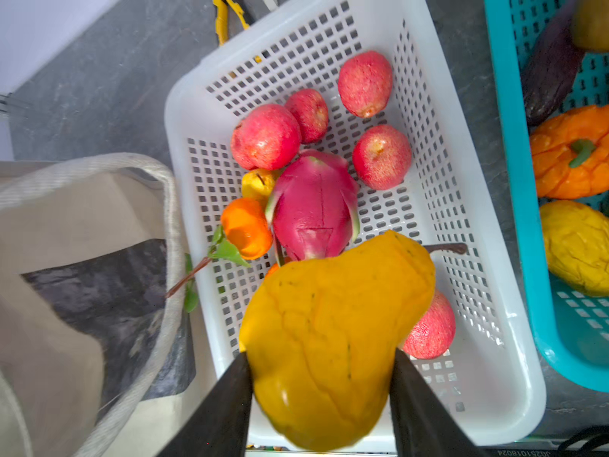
In this image, the depth of the magenta dragon fruit @ (314,205) is roughly 233 mm.
The white basket @ (522,376) sits 162 mm from the camera.
From the lens, the yellow pear-shaped fruit @ (330,325) is about 82 mm away.
The estimated depth of pixel (66,26) from the camera is 525 mm.
In camera coordinates, pixel (102,267) has a depth of 260 mm.
The Euclidean distance from the magenta dragon fruit @ (314,205) to pixel (182,152) measures 159 mm.
